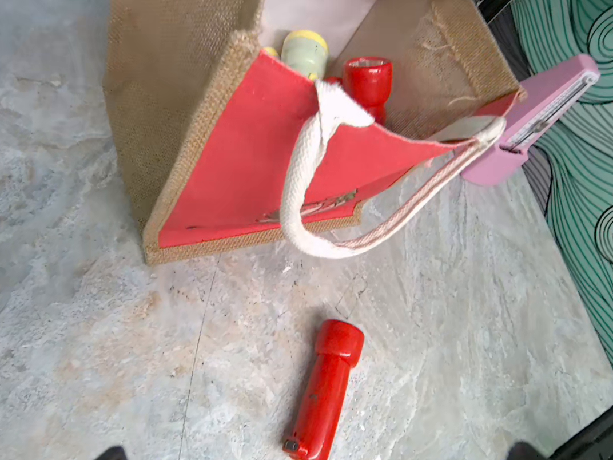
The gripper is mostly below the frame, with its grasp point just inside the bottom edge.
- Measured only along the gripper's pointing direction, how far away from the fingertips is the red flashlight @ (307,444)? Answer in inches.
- 6.1 inches
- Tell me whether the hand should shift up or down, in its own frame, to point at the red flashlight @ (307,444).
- down
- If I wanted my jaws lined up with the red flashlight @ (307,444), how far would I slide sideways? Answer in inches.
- 0.3 inches left
